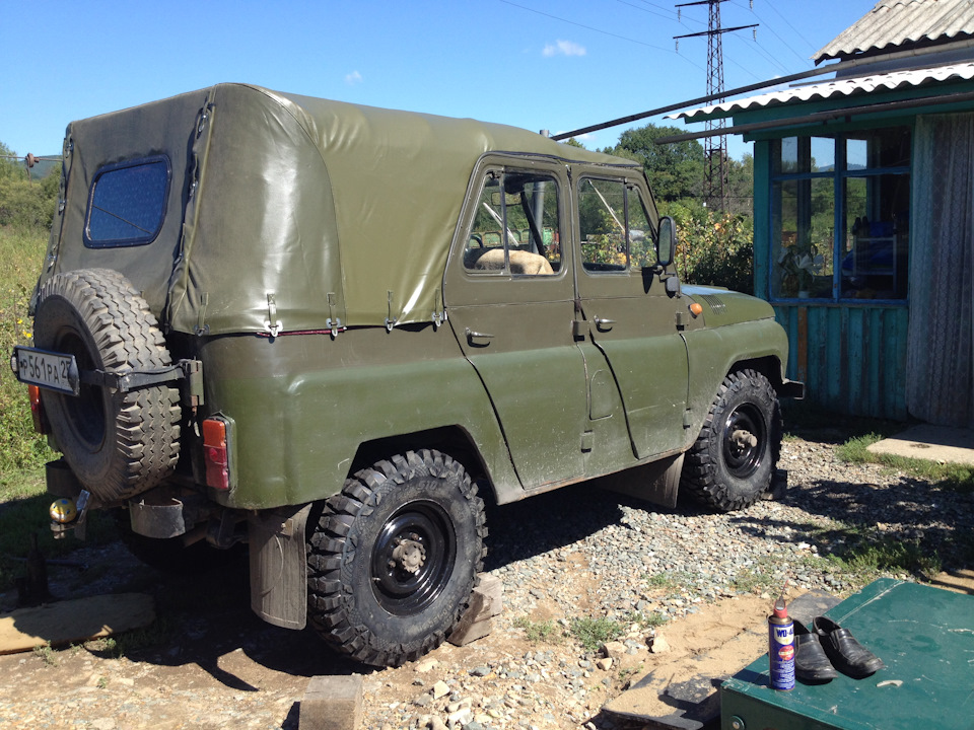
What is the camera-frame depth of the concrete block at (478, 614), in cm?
423.4
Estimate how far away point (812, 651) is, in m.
3.09
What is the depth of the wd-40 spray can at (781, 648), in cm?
301.6
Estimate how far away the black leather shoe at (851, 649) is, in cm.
316.4
